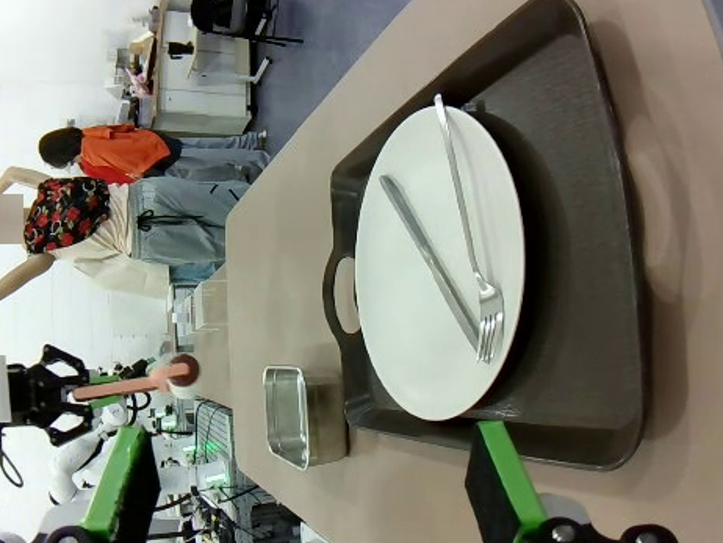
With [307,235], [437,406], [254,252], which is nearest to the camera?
[437,406]

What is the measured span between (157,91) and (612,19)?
13.719 ft

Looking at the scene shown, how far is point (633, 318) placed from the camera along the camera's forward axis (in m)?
0.30

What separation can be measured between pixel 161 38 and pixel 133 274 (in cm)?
200.9

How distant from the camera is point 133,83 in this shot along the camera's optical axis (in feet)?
13.61

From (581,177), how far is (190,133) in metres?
4.33

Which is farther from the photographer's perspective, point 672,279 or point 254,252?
point 254,252

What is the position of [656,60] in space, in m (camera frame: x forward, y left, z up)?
(0.280, -0.170, 0.121)

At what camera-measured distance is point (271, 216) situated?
3.178 feet

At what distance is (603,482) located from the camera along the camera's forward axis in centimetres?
31.4

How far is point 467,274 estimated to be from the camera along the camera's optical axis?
42.8 centimetres

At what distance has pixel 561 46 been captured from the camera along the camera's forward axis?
0.34 metres

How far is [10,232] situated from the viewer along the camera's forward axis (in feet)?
5.55

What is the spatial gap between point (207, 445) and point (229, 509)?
26.50 inches

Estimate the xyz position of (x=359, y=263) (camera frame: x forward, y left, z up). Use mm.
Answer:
(587, 2, 8)

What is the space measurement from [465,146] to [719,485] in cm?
29.4

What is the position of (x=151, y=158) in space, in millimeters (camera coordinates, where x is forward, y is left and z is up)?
(3642, 1426, 778)

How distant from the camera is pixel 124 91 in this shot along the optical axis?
460.8 cm

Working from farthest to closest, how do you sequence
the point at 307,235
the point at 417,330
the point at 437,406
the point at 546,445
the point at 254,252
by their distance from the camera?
the point at 254,252 → the point at 307,235 → the point at 417,330 → the point at 437,406 → the point at 546,445

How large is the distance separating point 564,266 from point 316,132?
1.631 ft

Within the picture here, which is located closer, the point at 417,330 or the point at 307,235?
the point at 417,330

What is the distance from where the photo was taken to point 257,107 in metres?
4.20
